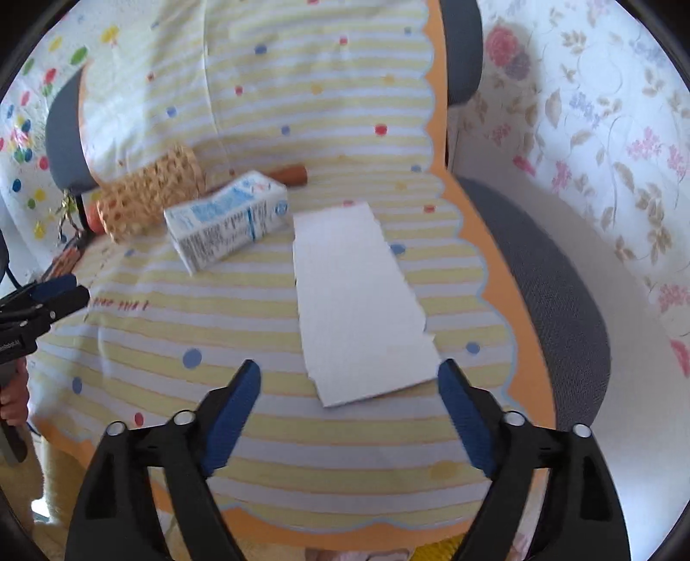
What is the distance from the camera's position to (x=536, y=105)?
322 mm

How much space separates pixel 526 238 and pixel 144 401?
1.103 feet

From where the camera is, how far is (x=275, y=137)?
0.292 metres

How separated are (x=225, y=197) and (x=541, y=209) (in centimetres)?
56.9

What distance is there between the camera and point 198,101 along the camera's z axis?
0.755ft

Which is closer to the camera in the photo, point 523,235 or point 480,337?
point 480,337

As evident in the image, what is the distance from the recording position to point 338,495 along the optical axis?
106mm

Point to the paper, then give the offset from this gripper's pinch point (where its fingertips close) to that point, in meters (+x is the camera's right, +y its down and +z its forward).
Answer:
(358, 302), offset (0.006, -0.031, 0.050)

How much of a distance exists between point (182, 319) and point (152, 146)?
0.952ft

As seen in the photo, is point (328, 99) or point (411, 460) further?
point (328, 99)

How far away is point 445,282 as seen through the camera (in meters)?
0.184

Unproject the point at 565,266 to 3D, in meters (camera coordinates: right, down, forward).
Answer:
(0.195, -0.025, 0.178)

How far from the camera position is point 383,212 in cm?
25.2

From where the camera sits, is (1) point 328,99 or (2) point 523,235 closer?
(2) point 523,235

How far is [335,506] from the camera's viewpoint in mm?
103

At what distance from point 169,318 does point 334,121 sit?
0.951 feet

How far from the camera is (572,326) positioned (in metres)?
0.143

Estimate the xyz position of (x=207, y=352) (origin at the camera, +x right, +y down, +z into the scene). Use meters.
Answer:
(-0.093, 0.038, 0.155)

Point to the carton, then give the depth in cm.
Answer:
[229, 222], 19.4 cm
